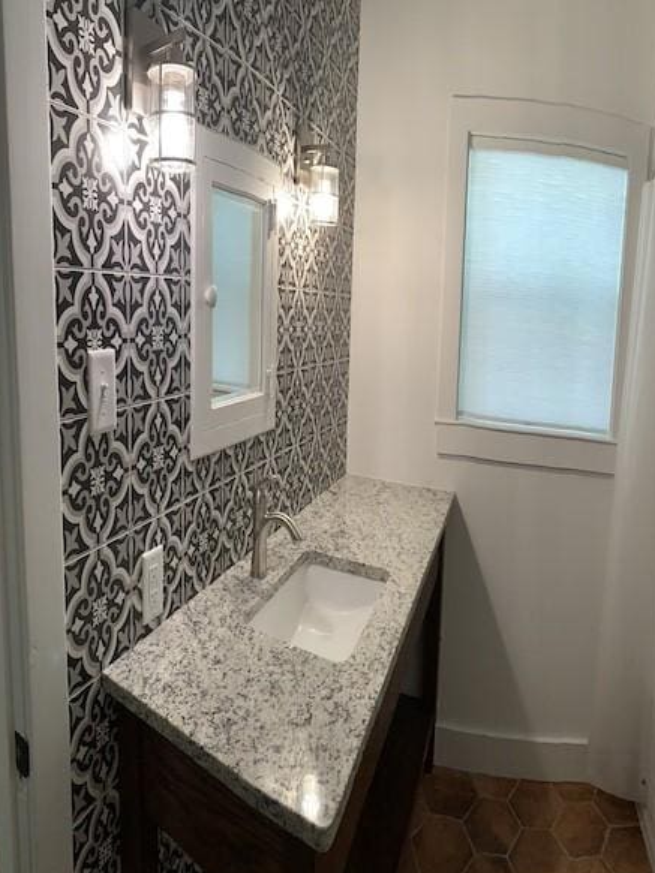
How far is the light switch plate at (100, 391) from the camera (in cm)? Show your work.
Endpoints: (102, 348), (102, 433)
Real size: about 13.2 cm
Apparent size = 433 - 348 = 85 px
Focal length: about 640 px
Depth = focal length * real size / apparent size = 640 * 13.2 / 85 = 99.4 cm
